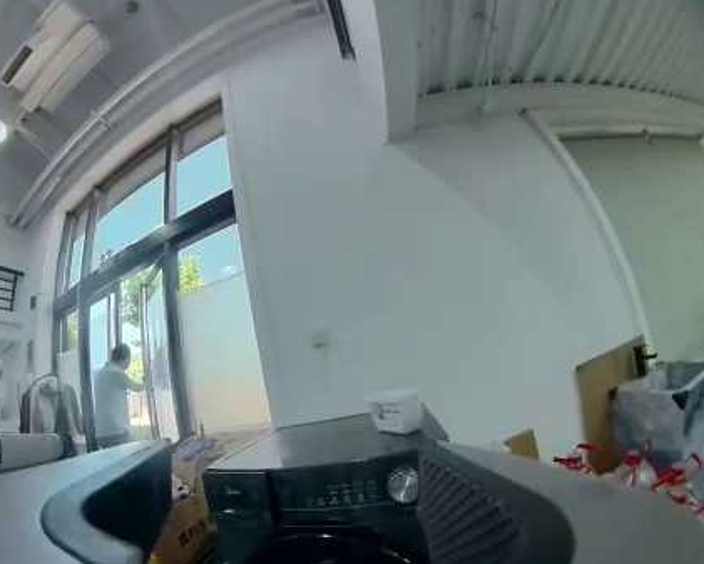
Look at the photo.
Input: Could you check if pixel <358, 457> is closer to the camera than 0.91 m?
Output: yep
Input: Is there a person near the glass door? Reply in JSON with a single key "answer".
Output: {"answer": "yes"}
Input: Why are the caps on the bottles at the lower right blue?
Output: They're red, not blue.
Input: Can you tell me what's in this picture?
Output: A high-ceilinged white room with a dark front-loading washing machine between the gripper's jaws, a tall window and door on the left where someone stands, and red-capped bottles on the right.
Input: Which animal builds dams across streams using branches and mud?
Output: The beaver.
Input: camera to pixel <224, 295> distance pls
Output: about 2.05 m
